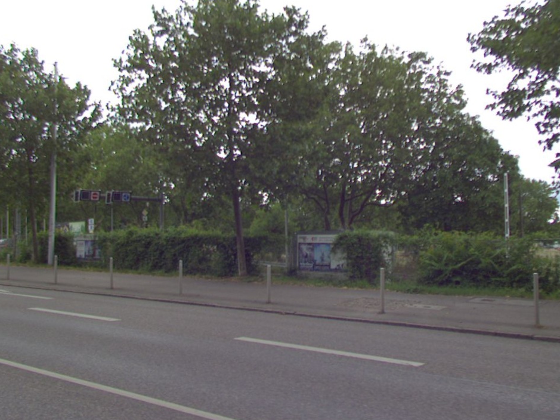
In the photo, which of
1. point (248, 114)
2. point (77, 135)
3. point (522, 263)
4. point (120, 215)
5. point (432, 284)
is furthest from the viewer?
point (120, 215)

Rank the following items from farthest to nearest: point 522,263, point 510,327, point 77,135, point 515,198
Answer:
point 515,198 > point 77,135 > point 522,263 > point 510,327

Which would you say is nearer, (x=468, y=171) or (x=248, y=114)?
(x=248, y=114)

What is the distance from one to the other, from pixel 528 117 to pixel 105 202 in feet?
174

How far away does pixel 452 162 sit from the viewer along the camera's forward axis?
33.4 metres

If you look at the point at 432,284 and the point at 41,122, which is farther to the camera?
the point at 41,122

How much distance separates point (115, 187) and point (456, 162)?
116ft

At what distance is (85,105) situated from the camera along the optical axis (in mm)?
27248

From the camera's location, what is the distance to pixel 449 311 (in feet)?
40.4

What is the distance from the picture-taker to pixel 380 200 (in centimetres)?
4368

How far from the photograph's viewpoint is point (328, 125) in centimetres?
3248

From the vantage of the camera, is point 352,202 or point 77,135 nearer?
point 77,135

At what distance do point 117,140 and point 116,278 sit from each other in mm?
45772

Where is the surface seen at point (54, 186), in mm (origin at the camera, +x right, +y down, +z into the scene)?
(-10084, -1013, 26565)

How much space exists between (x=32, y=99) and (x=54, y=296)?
11.1 m

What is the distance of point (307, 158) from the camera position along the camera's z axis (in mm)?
19416

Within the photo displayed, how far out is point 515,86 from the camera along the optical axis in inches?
592

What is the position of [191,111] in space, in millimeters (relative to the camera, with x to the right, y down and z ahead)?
(-2626, -2841, 17750)

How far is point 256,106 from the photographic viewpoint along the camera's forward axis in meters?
18.5

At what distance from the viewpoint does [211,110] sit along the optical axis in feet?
61.3

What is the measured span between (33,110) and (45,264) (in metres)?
7.34

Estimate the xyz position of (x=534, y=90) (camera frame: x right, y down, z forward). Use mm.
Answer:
(6498, -2952, 15281)

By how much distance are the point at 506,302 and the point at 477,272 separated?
8.65 feet
